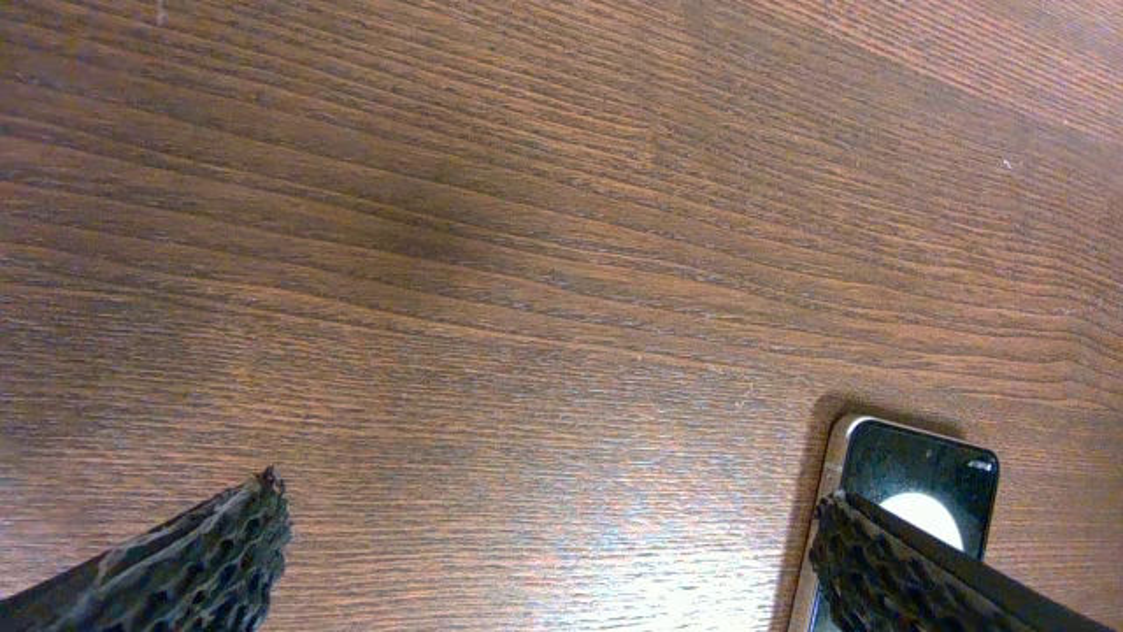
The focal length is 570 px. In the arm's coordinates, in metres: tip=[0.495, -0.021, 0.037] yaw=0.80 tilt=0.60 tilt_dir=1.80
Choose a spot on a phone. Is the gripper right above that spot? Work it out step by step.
Phone: at (925, 474)
Where the gripper would land: (492, 463)
Offset right in the picture: about 0.141 m
Offset up in the picture: about -0.012 m
Picture right, in the arm's axes = (cos(yaw), sin(yaw)) = (cos(0.80), sin(0.80)) = (0.697, 0.717)
Picture up, in the arm's axes = (-sin(yaw), cos(yaw)) = (-0.717, 0.697)
Move = offset right * picture right + offset up * picture up = 0.141 * (0.697, 0.717) + (-0.012) * (-0.717, 0.697) = (0.107, 0.093) m
New position = tip + move = (0.495, -0.021) + (0.107, 0.093) = (0.602, 0.072) m
Length of the move = sqrt(0.107^2 + 0.093^2) = 0.142 m
Lined up (within 0.02 m)? 0.142 >= 0.02, so no
